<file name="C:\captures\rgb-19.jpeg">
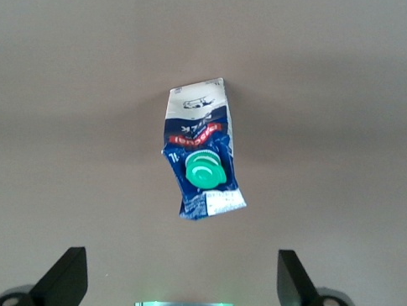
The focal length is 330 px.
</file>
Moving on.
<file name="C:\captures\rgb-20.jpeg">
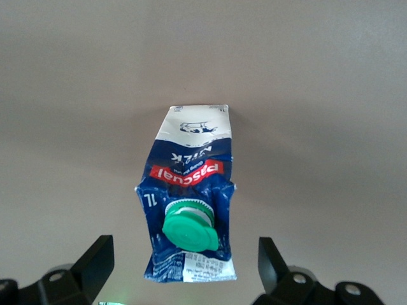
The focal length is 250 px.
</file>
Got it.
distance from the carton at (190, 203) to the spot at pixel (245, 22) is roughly 221 mm
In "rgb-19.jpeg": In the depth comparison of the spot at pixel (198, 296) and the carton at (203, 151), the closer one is the carton at (203, 151).
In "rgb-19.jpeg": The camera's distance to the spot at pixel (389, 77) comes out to 442 mm.
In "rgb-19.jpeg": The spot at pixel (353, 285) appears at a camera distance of 632 mm.
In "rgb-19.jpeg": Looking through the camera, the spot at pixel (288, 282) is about 129 mm away.
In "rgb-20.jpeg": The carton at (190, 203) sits 146 mm from the camera.
